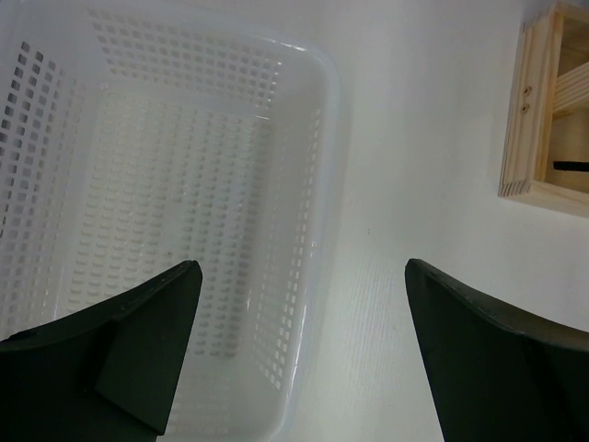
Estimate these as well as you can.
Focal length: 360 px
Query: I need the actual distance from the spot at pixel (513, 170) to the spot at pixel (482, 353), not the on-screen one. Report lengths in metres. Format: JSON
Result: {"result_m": 0.427}
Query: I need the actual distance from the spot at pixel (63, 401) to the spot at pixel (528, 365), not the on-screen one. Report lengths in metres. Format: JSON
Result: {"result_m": 0.088}
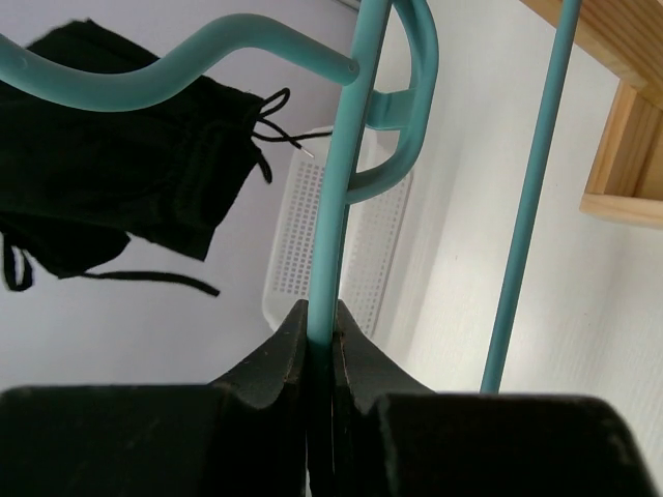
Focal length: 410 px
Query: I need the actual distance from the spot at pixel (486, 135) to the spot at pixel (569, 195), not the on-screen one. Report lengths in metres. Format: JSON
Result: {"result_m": 0.142}
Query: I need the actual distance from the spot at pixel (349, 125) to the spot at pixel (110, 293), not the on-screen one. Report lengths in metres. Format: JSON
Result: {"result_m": 0.764}
